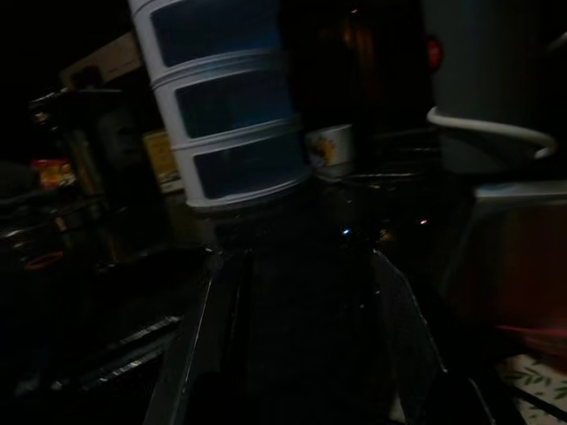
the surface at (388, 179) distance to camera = 536mm
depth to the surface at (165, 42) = 515mm
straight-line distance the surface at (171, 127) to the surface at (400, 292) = 529mm
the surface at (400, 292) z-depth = 89mm
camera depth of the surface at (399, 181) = 509mm
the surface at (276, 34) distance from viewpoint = 605mm
